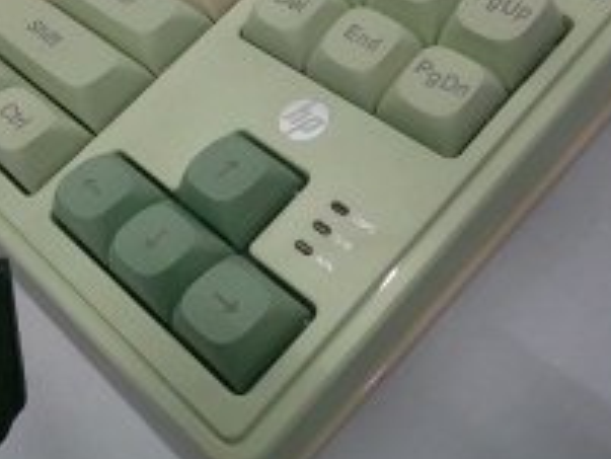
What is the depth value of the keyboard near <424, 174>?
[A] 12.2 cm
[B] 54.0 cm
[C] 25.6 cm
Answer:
[A] 12.2 cm
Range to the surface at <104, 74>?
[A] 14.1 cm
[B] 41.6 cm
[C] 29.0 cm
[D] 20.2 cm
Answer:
[A] 14.1 cm
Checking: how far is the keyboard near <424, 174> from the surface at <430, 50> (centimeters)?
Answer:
2.5 cm
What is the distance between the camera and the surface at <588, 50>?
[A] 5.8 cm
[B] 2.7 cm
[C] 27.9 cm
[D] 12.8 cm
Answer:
[D] 12.8 cm
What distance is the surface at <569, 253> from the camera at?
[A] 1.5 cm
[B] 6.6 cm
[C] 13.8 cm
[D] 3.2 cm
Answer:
[C] 13.8 cm
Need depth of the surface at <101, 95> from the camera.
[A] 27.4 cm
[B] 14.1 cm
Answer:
[B] 14.1 cm
